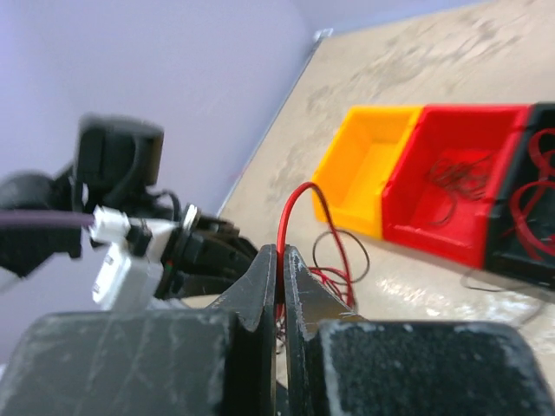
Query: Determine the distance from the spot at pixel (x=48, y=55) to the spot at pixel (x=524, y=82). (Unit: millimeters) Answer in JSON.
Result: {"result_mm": 716}
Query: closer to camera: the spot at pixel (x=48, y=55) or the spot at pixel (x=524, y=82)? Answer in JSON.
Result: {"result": "spot at pixel (x=524, y=82)"}
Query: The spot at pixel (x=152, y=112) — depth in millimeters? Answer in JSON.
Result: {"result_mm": 666}
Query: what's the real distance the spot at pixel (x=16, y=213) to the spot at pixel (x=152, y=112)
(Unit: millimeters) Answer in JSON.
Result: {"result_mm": 465}
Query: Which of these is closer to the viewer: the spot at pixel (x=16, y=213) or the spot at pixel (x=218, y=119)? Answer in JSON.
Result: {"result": "spot at pixel (x=16, y=213)"}
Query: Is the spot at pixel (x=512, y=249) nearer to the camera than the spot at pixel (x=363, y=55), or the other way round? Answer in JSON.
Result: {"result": "spot at pixel (x=512, y=249)"}
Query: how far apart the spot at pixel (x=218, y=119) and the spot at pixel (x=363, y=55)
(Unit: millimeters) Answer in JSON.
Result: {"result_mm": 341}
